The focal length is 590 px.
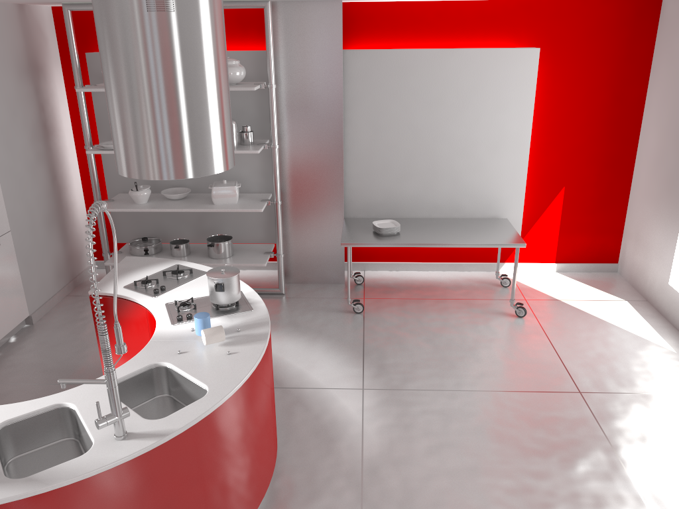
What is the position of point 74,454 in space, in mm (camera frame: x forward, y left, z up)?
(2485, 1120, -845)

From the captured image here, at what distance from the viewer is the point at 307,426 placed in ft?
12.3

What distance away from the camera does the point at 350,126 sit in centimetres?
537

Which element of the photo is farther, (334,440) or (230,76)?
(230,76)

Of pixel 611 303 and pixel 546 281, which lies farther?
pixel 546 281

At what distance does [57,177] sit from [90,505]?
4.13 meters

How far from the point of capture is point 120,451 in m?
2.22

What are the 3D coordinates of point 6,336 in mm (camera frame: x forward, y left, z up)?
(4835, 2740, -673)

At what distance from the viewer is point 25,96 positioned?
5002 millimetres

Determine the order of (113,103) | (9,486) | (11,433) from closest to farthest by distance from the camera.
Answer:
1. (9,486)
2. (11,433)
3. (113,103)

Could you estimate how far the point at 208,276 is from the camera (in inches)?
130

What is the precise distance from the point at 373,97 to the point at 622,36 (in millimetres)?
2306

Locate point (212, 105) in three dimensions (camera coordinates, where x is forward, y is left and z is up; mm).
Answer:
(3022, 653, 769)

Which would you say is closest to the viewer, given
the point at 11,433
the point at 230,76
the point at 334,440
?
the point at 11,433

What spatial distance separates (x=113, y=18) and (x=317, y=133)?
8.87ft

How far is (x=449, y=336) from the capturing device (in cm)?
483

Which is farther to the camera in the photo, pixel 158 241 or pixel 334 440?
pixel 158 241

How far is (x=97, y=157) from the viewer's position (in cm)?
589

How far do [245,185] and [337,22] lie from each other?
169 cm

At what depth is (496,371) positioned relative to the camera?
14.2ft

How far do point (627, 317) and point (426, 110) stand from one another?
2530 mm

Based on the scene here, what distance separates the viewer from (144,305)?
3430mm

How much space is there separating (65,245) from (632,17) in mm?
5644
